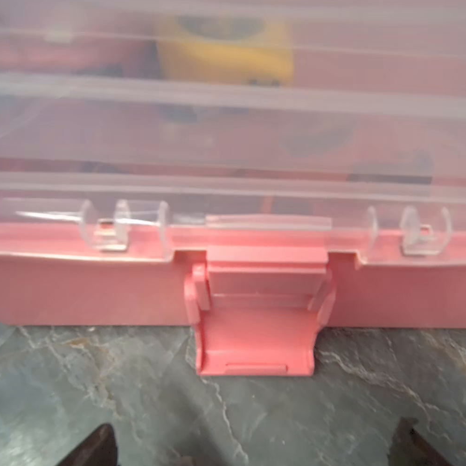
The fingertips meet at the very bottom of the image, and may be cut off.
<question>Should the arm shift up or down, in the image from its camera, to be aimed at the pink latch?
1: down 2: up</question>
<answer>2: up</answer>
